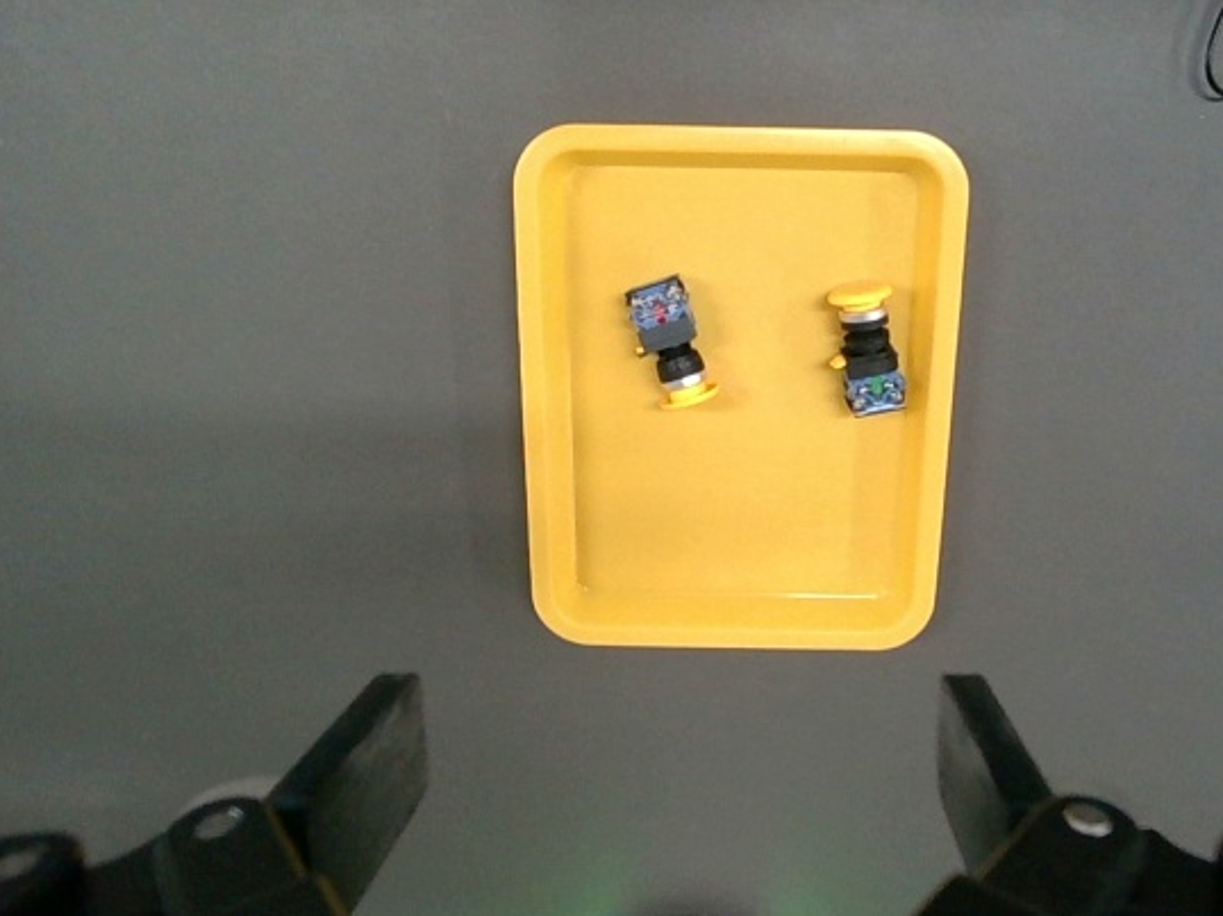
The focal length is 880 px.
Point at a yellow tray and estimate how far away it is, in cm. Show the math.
Location: (737, 530)
Endpoints: (733, 646), (743, 128)
Size in the image = sqrt((743 - 733)^2 + (646 - 128)^2) = 518 px
Actual size: about 33.5 cm
Depth = focal length * actual size / size in the image = 880 * 33.5 / 518 = 56.9 cm
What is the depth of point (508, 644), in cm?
62.4
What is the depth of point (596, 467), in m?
0.587
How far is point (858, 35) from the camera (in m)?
0.515
